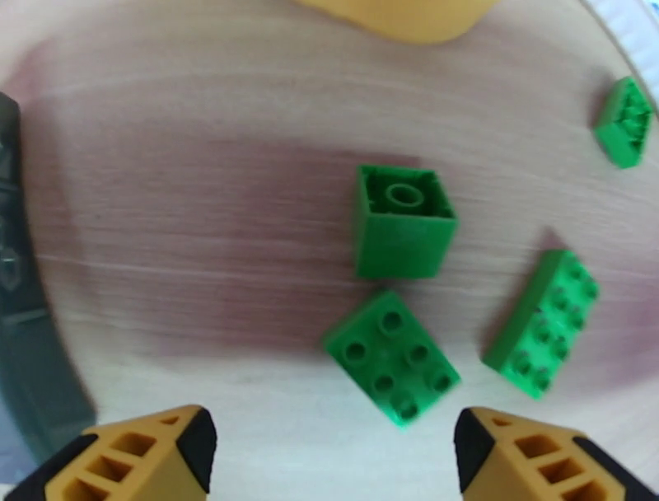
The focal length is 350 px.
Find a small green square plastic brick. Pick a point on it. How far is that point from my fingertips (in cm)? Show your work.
Where the fingertips would meet: at (340, 427), depth ≈ 9.0 cm
Small green square plastic brick: at (380, 345), depth ≈ 11.9 cm
Ahead = object depth − fingertip depth = 11.9 − 9.0 = 2.9 cm
Right of the fingertips ≈ 1.5 cm
Down from the fingertips ≈ -1.8 cm
Straight-line distance = √(ahead² + right² + down²) = √(2.9² + 1.5² + (-1.8)²) = 3.7 cm
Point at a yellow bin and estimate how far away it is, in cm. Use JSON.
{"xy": [413, 21], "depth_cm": 11.0}
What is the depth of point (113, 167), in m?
0.13
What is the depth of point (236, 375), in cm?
13.3
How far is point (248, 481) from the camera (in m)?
0.13
